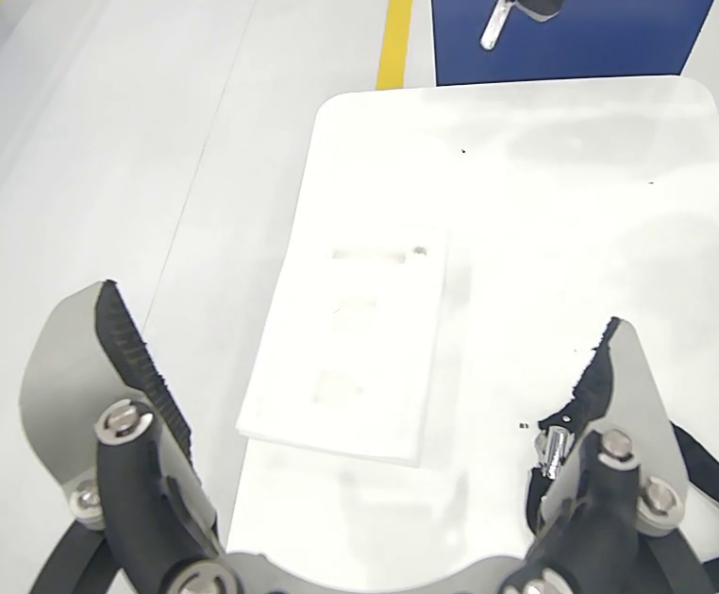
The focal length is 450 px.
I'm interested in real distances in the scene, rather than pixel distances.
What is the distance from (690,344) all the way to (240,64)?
6.168ft

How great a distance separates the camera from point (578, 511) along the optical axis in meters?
0.075

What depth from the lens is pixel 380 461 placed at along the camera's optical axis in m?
0.474

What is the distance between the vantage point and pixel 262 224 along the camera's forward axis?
1.454m

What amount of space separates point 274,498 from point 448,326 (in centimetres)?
27.6

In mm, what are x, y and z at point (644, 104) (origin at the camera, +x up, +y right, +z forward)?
(282, 417, 632)

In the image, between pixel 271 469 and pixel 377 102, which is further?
pixel 377 102

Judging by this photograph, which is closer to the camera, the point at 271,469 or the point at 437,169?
the point at 271,469

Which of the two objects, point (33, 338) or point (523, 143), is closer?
point (523, 143)

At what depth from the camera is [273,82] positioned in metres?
1.743

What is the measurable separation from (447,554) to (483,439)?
11.8 centimetres

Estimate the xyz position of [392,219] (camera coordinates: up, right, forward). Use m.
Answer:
(0.105, 0.045, 0.618)

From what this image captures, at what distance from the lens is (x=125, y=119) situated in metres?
1.818

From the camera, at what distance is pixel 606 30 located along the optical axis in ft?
2.155

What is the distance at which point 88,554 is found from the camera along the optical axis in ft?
0.260

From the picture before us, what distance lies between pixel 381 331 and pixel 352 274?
0.292ft

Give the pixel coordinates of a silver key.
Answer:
[493,28]

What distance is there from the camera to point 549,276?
1.794 ft
